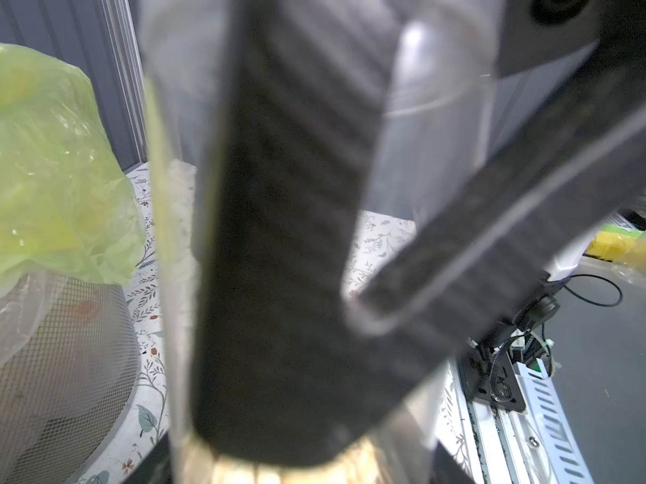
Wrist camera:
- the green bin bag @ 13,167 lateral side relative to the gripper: left
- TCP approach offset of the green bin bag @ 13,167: 0.06 m
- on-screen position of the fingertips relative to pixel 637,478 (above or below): above
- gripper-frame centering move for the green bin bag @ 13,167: left 0.12 m, up 0.06 m
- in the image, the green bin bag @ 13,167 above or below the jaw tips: above
